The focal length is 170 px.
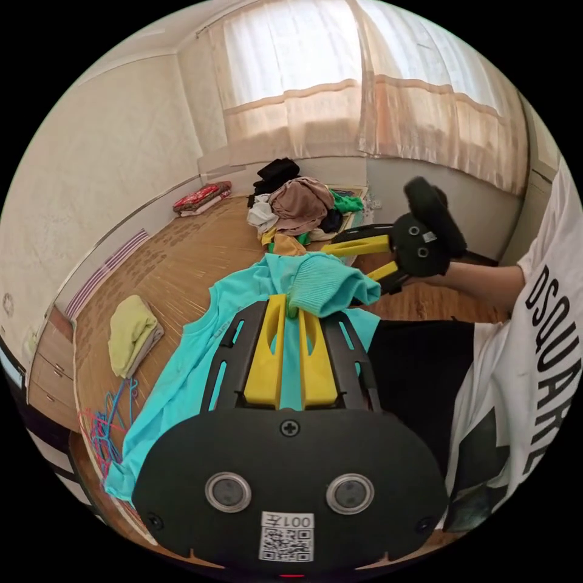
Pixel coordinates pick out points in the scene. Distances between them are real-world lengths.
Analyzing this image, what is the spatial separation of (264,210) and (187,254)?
0.519 m

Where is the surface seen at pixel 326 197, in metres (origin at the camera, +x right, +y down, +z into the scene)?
(0.134, -0.418, 0.649)

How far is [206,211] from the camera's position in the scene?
1412mm

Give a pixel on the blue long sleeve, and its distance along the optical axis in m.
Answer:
(194, 364), 0.373 m

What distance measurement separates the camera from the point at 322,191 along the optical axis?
632 millimetres

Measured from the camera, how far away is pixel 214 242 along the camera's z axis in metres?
0.878

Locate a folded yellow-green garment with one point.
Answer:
(130, 325)

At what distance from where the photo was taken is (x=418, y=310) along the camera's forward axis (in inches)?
38.82

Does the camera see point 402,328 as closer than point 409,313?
Yes

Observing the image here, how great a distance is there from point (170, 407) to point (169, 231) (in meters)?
1.653

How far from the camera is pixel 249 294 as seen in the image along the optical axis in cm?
50.9

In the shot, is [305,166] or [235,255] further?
[305,166]

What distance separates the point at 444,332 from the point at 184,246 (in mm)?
1277

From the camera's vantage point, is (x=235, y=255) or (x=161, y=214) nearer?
(x=235, y=255)

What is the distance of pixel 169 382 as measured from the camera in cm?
33.4

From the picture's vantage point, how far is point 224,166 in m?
1.482

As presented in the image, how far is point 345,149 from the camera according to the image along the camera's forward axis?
3.238 feet

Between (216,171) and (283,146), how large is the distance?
3.093 feet

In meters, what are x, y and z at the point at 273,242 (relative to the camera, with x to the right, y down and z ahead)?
(-0.085, -0.217, 0.673)
